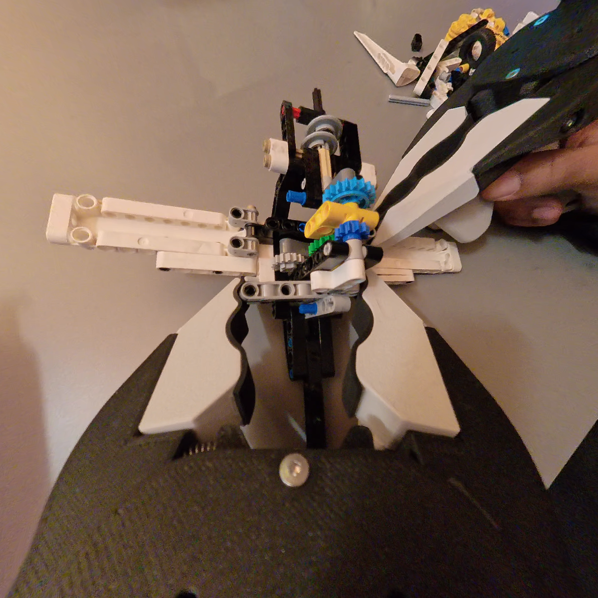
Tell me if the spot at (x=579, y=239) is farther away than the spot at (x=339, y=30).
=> nope
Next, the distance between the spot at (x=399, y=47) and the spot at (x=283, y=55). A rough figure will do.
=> about 13 centimeters
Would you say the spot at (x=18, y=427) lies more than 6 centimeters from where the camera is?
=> yep
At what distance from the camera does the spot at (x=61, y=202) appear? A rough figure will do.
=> about 11 centimeters
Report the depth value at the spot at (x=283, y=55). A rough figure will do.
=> about 24 centimeters
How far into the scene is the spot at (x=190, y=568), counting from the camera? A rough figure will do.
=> about 4 centimeters
